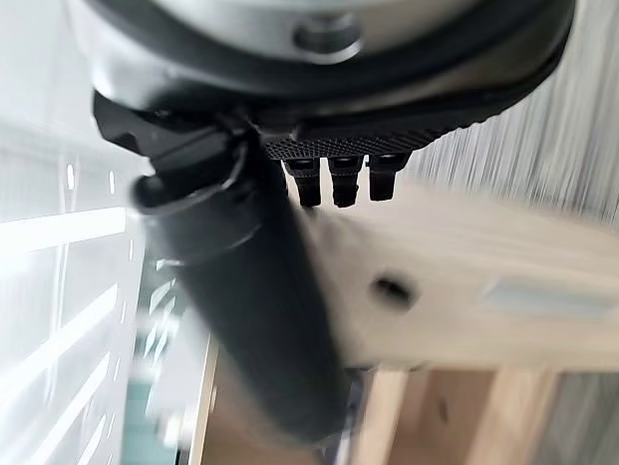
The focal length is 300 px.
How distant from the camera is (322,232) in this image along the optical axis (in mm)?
148

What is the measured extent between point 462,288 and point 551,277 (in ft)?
0.418

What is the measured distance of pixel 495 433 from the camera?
565mm

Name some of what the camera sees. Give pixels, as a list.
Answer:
- door panel (471, 282)

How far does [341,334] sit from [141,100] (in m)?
0.069

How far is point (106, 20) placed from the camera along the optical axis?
4.2cm

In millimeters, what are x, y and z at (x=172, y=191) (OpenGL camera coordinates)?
(-26, 8, -58)

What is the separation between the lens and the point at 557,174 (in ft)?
2.377

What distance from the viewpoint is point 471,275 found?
17.9 centimetres

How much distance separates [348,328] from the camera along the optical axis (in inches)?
4.03

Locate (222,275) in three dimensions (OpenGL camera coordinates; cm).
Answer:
(-1.8, -0.9, -6.2)

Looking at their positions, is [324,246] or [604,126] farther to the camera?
[604,126]

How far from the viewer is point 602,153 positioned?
2.080 ft

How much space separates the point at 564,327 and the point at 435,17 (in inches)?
9.47

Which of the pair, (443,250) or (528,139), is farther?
(528,139)

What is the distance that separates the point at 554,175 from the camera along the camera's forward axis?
0.732 m

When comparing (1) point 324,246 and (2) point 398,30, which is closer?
(2) point 398,30

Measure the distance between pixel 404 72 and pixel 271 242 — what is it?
0.038 meters
